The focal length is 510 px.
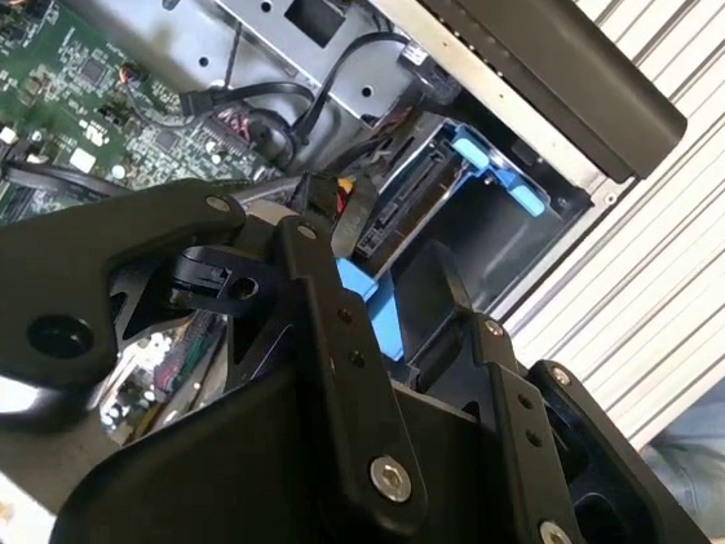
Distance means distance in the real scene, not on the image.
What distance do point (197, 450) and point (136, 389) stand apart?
364 millimetres

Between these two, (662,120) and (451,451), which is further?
(662,120)

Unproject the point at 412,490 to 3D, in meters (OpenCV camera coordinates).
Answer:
(0.006, 0.028, 0.066)

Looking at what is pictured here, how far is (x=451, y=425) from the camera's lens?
91mm

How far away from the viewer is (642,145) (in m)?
0.19

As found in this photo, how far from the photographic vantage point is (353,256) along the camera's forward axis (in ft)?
0.74

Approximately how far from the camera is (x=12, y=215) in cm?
33.2

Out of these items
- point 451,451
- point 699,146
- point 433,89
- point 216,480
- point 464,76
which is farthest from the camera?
point 699,146

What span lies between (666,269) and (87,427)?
0.43m

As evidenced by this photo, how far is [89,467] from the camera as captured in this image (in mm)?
61

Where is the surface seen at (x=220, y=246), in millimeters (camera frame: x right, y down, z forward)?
(-29, -5, 102)

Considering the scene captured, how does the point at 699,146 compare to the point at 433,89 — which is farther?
the point at 699,146

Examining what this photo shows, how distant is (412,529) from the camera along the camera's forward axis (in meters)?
0.06

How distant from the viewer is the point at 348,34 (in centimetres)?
23.9

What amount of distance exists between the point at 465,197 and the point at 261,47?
0.16 m

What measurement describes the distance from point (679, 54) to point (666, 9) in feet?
0.10

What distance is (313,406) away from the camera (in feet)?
0.24

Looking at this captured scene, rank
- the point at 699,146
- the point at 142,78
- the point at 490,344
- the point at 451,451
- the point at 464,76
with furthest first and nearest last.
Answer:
the point at 699,146 → the point at 142,78 → the point at 464,76 → the point at 490,344 → the point at 451,451

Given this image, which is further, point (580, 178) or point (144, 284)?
point (580, 178)

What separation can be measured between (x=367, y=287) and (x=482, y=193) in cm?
12.5

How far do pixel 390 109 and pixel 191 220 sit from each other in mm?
178

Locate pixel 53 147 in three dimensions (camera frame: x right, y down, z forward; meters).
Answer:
(-0.201, -0.081, 0.326)

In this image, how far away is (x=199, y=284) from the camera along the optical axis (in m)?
0.10
